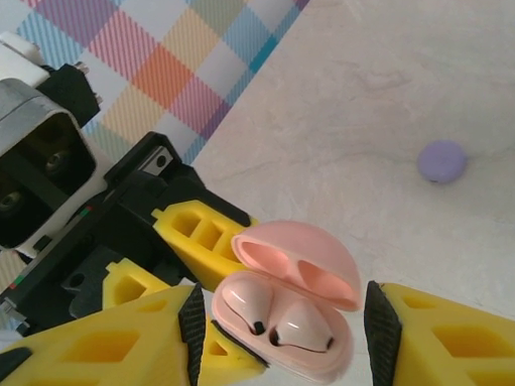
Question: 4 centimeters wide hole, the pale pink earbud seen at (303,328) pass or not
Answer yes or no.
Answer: Yes.

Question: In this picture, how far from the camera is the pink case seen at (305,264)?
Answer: Approximately 12.4 centimeters.

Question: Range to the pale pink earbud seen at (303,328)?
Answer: Approximately 11.5 centimeters.

